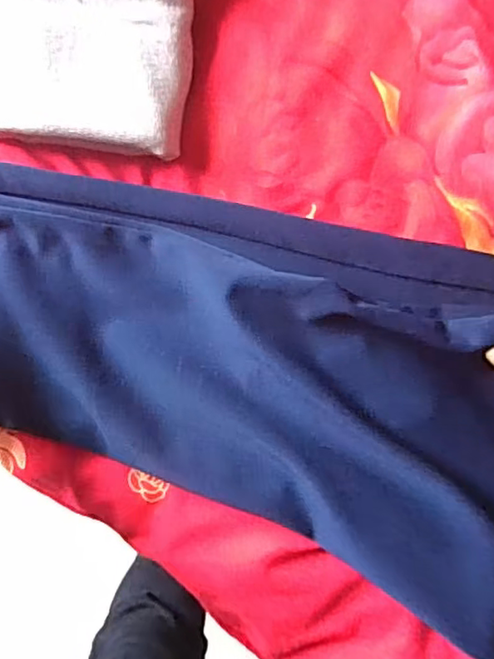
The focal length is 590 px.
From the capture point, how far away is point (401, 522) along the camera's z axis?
1.235 feet

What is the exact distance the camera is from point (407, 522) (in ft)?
1.233

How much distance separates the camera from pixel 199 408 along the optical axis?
0.401 metres

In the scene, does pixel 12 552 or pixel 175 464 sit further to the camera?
pixel 12 552

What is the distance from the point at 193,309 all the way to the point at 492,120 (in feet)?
0.762

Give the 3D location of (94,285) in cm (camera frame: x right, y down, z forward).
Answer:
(-10.9, -3.1, 40.9)

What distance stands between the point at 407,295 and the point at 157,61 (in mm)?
228

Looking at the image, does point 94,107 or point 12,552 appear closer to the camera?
point 94,107

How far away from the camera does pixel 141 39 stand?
36.7cm

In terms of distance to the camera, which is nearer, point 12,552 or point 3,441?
point 3,441

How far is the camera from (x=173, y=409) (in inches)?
15.93

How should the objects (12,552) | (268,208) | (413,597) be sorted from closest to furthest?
(413,597), (268,208), (12,552)

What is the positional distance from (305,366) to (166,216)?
14.1 cm

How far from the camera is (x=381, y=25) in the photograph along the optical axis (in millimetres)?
392

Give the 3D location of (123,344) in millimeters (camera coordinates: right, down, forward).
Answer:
(-88, 9, 410)

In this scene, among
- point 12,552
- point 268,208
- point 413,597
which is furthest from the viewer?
point 12,552

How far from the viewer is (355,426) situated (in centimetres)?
39.5

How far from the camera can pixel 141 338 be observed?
0.410 m

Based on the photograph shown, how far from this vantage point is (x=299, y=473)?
1.272 ft

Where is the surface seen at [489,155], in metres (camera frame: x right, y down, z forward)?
(0.156, -0.114, 0.389)

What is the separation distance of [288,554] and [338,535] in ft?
0.149

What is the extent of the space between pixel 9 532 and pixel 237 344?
946 millimetres

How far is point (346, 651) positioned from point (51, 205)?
359 mm
